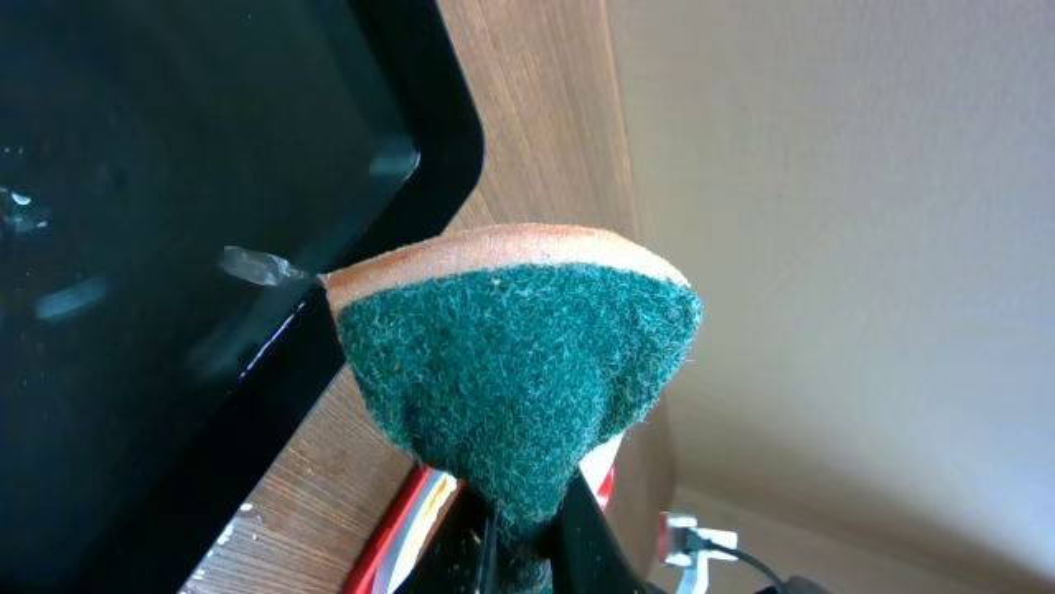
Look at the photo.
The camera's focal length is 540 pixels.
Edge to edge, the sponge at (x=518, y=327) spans 4 centimeters.
